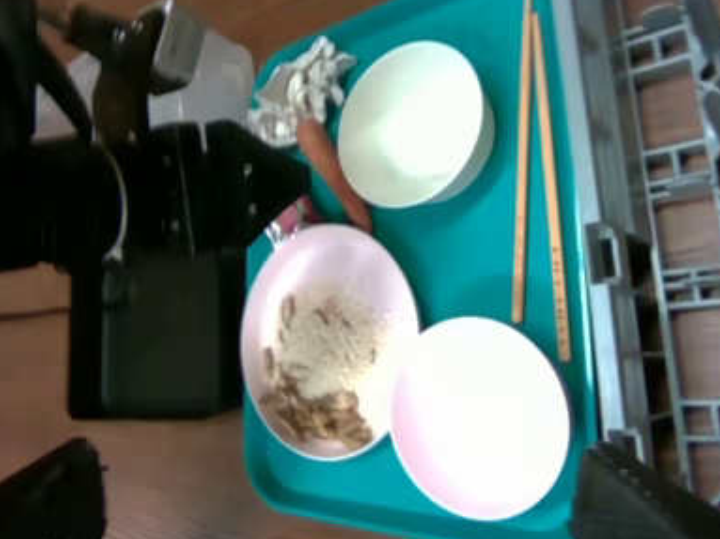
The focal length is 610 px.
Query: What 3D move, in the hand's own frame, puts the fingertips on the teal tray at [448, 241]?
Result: right 8.0 cm, then down 10.9 cm, then forward 34.1 cm
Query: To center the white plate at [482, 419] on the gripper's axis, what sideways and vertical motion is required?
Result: right 9.4 cm, then down 19.7 cm
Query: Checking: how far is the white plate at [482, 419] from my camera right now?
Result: ~40.1 cm
